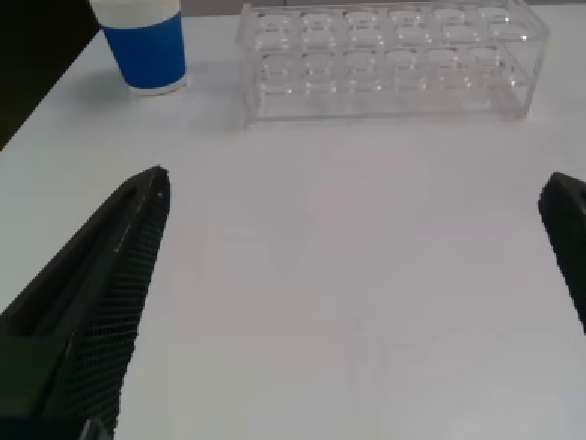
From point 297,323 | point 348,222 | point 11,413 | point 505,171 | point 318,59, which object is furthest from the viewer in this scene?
point 318,59

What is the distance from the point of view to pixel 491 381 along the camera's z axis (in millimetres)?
236

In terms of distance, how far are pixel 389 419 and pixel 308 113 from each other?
26.0 centimetres

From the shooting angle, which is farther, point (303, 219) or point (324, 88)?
point (324, 88)

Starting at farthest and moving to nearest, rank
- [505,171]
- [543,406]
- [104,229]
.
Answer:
[505,171] > [543,406] > [104,229]

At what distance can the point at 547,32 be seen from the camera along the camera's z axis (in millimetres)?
353

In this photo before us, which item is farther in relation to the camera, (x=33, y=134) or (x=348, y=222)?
(x=33, y=134)

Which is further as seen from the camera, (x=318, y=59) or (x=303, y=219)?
(x=318, y=59)

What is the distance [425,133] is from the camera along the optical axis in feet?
1.265

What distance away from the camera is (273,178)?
357 millimetres

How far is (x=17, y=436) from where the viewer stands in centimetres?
6.1

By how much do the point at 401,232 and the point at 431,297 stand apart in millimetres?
52

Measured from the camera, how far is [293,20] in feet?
1.300

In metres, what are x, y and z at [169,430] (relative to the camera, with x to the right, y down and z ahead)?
(-0.057, 0.098, 0.232)

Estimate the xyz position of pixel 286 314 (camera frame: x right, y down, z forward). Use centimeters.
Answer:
(-0.3, 5.2, 27.2)

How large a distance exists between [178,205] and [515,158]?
0.249 meters

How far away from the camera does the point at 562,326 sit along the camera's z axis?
25.5cm

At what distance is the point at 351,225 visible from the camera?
0.317 meters

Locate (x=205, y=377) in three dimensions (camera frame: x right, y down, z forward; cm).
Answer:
(-4.4, 7.9, 24.9)

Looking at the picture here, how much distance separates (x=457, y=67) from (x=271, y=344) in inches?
10.35

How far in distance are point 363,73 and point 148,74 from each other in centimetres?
19.6

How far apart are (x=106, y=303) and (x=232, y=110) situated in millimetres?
362

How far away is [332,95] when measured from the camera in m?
0.401
